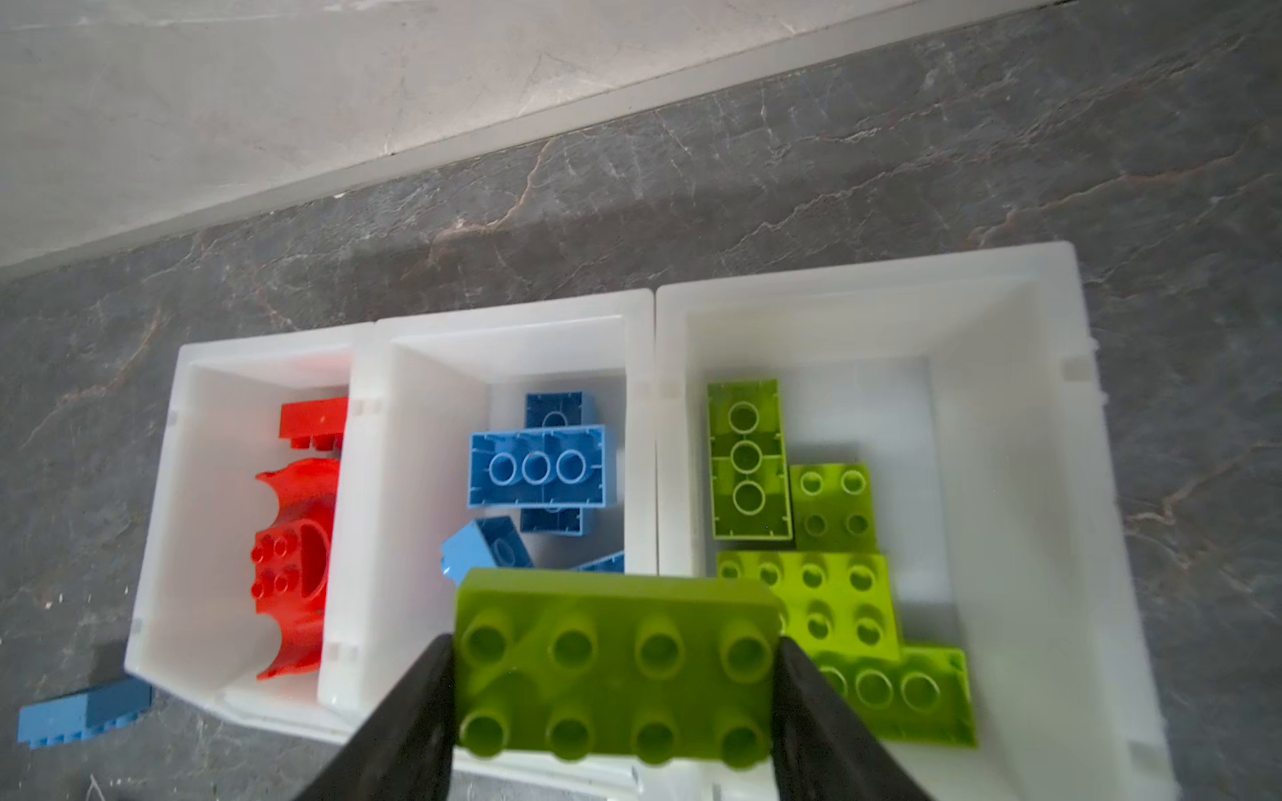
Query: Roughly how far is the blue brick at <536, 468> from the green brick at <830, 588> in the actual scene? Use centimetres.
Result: 12.3 cm
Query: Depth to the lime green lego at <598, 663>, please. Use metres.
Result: 0.079 m
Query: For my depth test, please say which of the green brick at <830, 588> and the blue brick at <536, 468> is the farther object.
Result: the blue brick
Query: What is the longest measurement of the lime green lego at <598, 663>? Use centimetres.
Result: 5.6 cm
